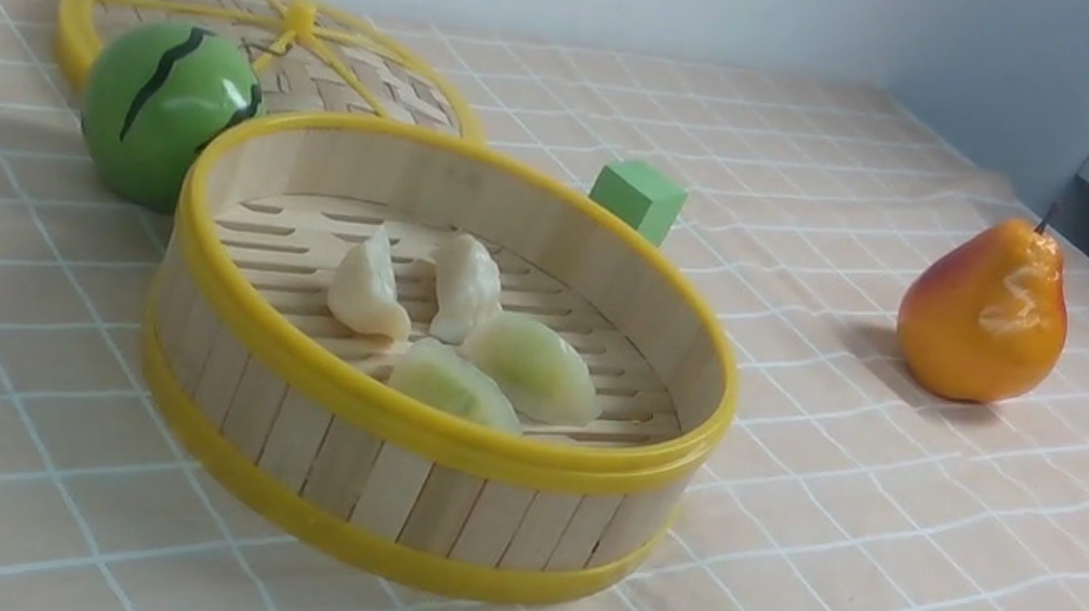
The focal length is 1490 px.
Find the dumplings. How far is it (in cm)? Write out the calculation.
Position in the image: (365, 290)
Opposite edges: (351, 246), (375, 336)
Size in pixels = sqrt((375 - 351)^2 + (336 - 246)^2) = 93 px
True size ≈ 3.8 cm
Distance from the camera = focal length * true size / size in pixels = 1490 * 3.8 / 93 = 60.9 cm
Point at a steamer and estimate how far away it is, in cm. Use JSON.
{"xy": [342, 394], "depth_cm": 48.7}
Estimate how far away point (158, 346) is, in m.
0.556
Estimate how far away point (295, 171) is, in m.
0.627
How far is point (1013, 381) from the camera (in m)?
0.759
